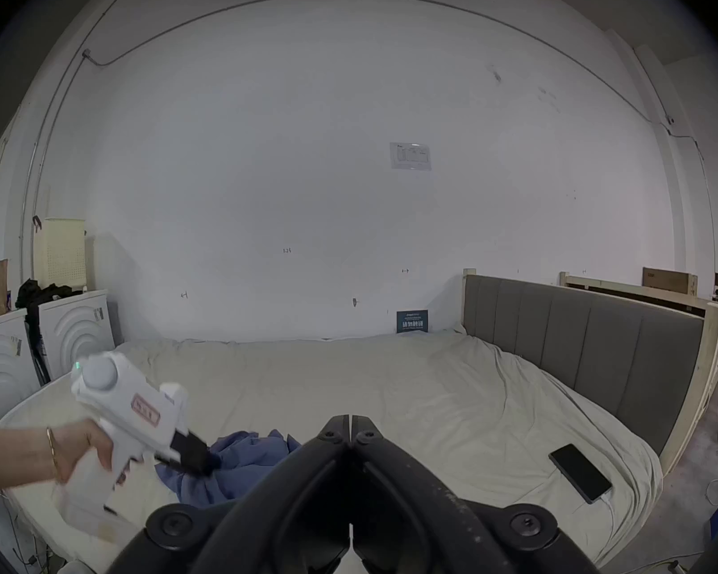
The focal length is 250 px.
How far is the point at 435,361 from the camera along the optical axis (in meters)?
0.86

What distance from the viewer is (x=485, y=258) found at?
4.399 feet

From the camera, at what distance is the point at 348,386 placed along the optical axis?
72.5cm

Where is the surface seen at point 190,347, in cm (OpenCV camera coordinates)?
(-83.4, 28.4, 104.6)

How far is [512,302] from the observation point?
81.8 centimetres

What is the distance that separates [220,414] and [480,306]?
108.4 cm

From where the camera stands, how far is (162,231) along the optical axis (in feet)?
3.85

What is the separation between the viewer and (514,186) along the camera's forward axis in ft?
4.32

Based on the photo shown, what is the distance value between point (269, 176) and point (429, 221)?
2.876 feet

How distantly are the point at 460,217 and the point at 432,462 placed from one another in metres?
1.24

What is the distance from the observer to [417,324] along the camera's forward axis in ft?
4.39

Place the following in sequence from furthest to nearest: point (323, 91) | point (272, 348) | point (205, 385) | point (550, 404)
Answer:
1. point (323, 91)
2. point (272, 348)
3. point (205, 385)
4. point (550, 404)

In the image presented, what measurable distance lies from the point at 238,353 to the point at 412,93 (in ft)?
5.54

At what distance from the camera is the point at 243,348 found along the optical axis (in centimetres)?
108.9

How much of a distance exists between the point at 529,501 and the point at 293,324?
121.8cm

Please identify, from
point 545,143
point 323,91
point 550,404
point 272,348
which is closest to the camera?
point 550,404

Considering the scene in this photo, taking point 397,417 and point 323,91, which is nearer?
point 397,417

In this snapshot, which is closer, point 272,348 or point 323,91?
point 272,348

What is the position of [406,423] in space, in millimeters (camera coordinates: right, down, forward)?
(112, 315, 522)

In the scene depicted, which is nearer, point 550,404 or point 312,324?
point 550,404

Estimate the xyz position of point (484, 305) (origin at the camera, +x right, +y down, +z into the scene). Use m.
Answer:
(0.555, 0.075, 1.028)

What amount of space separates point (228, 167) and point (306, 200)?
0.50 metres

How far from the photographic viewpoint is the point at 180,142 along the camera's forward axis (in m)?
1.13
